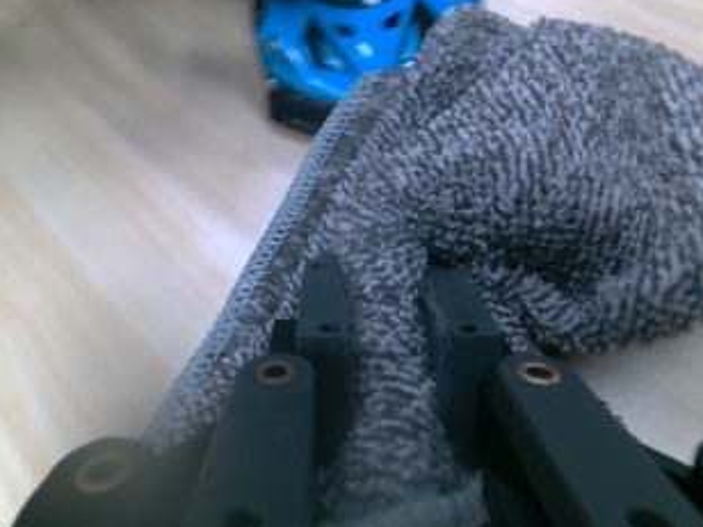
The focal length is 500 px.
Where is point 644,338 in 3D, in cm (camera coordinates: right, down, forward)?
(5.1, 1.3, 8.8)

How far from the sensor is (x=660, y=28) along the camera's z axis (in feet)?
0.515

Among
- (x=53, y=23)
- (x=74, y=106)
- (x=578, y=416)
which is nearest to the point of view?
(x=578, y=416)

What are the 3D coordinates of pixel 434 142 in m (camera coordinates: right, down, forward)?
(0.016, -0.023, 0.095)

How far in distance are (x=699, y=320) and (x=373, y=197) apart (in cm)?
6.0

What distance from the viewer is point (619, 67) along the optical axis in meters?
0.093

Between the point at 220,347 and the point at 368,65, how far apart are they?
8.9 cm

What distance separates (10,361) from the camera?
135 mm

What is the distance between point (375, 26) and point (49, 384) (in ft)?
0.438

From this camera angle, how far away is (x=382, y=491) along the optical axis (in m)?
0.071

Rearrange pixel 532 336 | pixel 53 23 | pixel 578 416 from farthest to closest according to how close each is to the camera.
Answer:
pixel 53 23 → pixel 532 336 → pixel 578 416

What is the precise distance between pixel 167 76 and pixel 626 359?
16.7cm

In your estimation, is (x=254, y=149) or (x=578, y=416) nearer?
(x=578, y=416)

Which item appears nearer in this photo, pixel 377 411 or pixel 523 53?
pixel 377 411

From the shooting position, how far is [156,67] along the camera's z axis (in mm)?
177

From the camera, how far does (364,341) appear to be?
0.083 metres

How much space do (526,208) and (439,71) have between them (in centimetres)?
3.8

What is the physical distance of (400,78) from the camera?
0.114 metres

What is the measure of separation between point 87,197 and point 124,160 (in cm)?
1.7

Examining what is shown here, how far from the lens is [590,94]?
0.297ft

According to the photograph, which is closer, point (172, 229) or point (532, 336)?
point (532, 336)

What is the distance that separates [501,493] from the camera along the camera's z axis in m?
0.067

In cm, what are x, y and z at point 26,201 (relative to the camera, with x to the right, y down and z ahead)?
(-10.6, -2.0, 15.8)
